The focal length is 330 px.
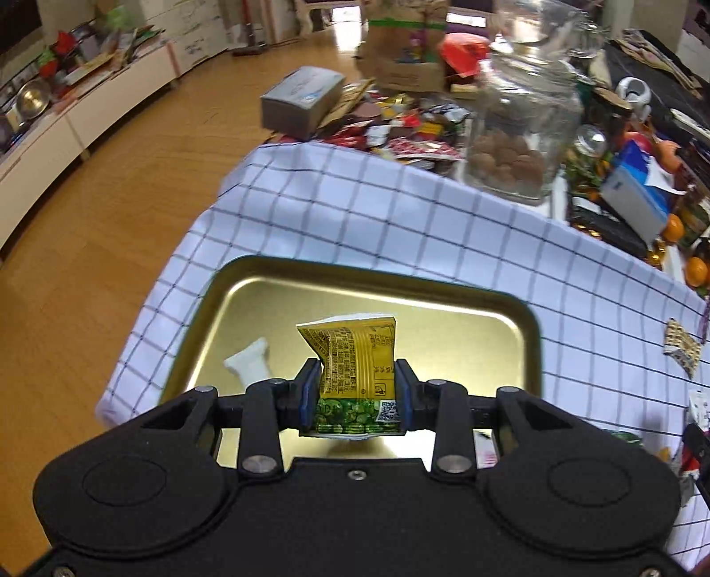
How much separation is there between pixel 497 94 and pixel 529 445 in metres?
0.35

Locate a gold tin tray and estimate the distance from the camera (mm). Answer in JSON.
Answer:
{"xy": [444, 306], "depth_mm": 307}

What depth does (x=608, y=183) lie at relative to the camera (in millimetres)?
321

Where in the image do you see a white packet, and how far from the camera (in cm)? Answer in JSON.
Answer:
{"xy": [250, 365], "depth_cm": 26.7}

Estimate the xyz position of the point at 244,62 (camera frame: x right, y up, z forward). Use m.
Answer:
(-0.709, 1.407, 1.608)

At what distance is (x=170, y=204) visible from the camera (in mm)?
879

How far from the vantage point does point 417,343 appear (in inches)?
11.48

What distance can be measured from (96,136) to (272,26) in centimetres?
134.1

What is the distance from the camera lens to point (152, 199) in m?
0.90

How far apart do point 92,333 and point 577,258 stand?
999mm

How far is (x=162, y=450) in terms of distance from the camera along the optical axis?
0.06 m

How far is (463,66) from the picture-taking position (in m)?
0.46

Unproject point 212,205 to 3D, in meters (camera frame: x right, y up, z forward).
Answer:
(-0.179, 0.104, 0.370)

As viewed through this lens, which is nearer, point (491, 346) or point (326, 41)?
point (491, 346)

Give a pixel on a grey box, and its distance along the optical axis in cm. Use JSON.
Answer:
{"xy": [302, 100], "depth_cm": 39.0}

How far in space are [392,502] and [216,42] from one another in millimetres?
2659

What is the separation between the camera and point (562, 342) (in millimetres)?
285

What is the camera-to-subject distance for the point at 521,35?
0.24m

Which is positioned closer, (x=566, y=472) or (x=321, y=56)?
(x=566, y=472)

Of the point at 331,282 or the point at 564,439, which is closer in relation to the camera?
the point at 564,439
